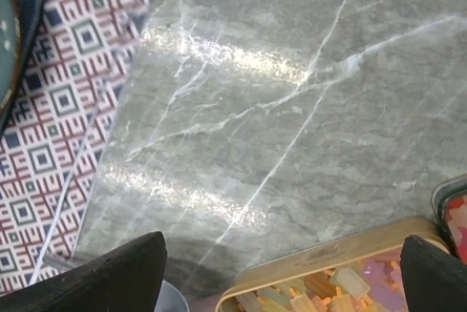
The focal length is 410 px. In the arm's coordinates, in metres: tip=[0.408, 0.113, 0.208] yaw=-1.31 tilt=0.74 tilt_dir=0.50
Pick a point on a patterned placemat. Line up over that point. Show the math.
Patterned placemat: at (21, 178)
Where the gripper would land: (340, 176)
Gap right in the picture ~ -0.312 m
Gap up in the picture ~ -0.010 m
Picture right, in the arm's axes = (cos(yaw), sin(yaw)) = (cos(-1.31), sin(-1.31)) = (0.258, -0.966)
Picture up, in the arm's axes = (-sin(yaw), cos(yaw)) = (0.966, 0.258)
Move = gap right * picture right + gap up * picture up = -0.312 * (0.258, -0.966) + (-0.010) * (0.966, 0.258) = (-0.090, 0.299) m
Goal = tip + move = (0.408, 0.113) + (-0.090, 0.299) = (0.318, 0.412) m
Length of the move = sqrt((-0.090)**2 + 0.299**2) = 0.312 m
Lined up before moving (within 0.02 m)? 0.312 >= 0.02, so no
